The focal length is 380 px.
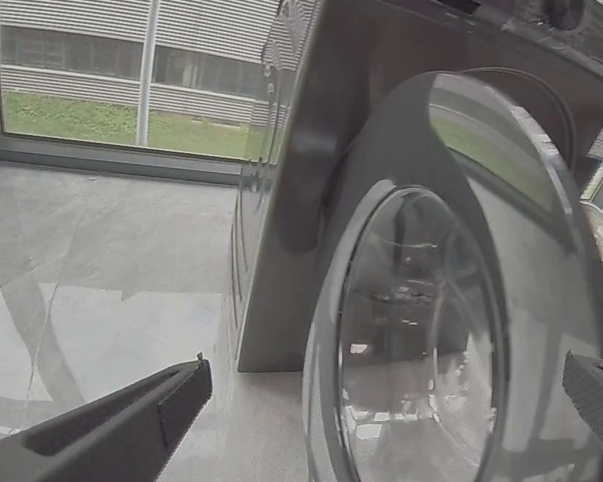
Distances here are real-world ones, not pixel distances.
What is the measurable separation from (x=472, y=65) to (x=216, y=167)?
98.6 centimetres

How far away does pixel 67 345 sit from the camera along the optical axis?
716 millimetres

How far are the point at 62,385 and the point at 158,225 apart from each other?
0.503 m

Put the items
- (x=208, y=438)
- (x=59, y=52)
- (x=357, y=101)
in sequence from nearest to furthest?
(x=357, y=101) → (x=208, y=438) → (x=59, y=52)

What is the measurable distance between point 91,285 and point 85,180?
1.377ft

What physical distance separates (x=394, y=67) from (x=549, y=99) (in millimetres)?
258

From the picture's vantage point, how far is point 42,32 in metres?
0.888

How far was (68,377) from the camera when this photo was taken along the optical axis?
0.672 m

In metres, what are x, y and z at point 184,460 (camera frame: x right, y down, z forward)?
(-0.210, 0.379, 0.618)

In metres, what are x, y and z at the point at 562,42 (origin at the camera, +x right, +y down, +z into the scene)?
(0.331, -0.250, 0.362)

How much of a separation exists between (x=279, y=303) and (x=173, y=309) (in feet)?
1.142

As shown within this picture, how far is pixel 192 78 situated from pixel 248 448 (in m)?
0.975

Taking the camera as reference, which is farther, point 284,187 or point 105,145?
point 105,145

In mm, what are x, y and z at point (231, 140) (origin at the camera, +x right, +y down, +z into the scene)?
(-240, -328, 1236)

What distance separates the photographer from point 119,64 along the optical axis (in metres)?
1.001

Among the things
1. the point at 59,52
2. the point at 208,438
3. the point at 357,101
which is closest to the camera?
the point at 357,101

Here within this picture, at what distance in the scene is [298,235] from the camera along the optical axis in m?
0.525

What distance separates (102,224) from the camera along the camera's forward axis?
989mm

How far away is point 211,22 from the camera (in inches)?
37.91

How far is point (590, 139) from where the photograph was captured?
0.498m

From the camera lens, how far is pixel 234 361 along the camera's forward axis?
790mm

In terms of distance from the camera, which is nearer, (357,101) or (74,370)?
(357,101)
